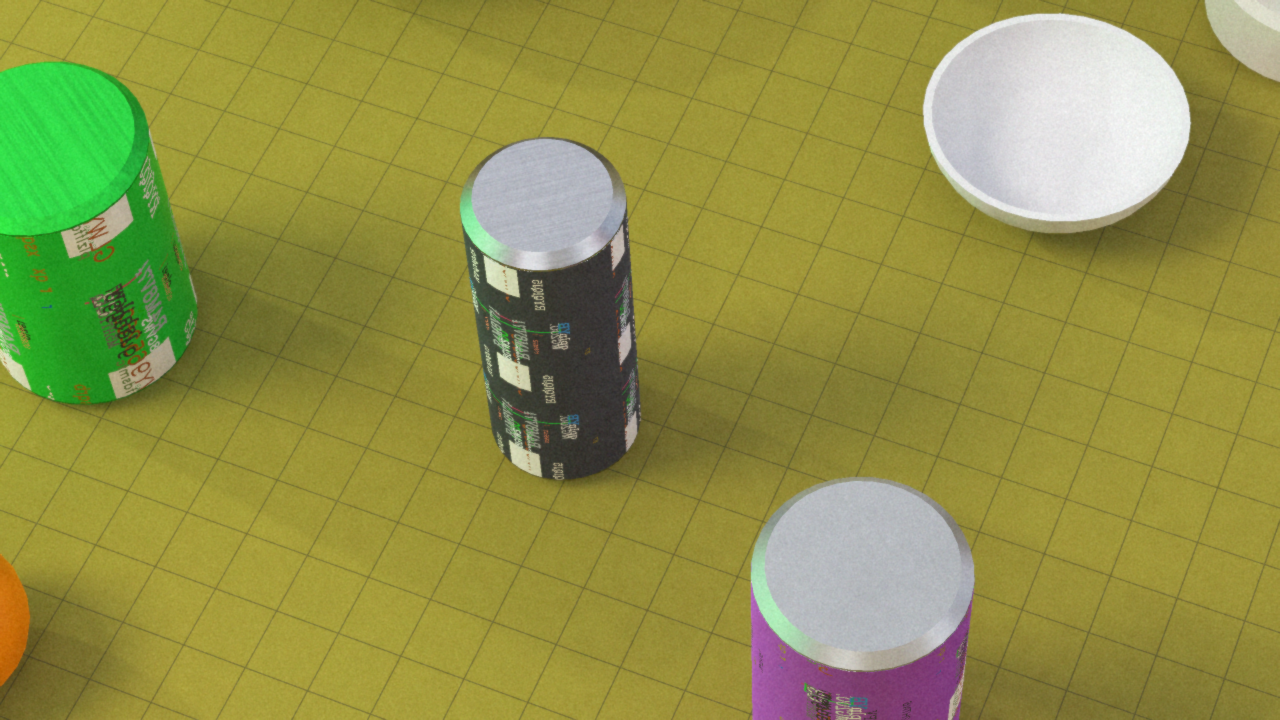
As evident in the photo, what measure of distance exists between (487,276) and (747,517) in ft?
0.474

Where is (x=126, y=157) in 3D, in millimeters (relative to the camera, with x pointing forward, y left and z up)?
(981, 171, 67)

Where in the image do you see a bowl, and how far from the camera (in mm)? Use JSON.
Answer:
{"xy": [1056, 122], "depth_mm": 1109}

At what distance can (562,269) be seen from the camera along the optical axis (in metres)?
0.925

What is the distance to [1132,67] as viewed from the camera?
3.608ft

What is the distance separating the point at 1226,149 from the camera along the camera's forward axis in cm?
110.4

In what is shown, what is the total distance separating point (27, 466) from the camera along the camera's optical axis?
1045 mm

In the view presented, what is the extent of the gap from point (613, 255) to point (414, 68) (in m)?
0.231

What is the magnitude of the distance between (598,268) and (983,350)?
0.608ft

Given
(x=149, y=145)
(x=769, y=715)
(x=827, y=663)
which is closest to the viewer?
(x=827, y=663)

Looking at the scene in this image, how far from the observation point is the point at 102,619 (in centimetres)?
100.9

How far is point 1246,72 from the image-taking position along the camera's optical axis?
1.124 meters

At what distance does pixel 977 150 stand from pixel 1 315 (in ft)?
1.186

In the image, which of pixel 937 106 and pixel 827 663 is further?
pixel 937 106

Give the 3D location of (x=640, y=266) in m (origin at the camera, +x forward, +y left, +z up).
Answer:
(1.084, 0.000, 0.034)

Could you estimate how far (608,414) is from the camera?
1.004m

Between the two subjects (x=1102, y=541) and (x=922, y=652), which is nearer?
(x=922, y=652)

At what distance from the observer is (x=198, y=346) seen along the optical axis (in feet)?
3.515
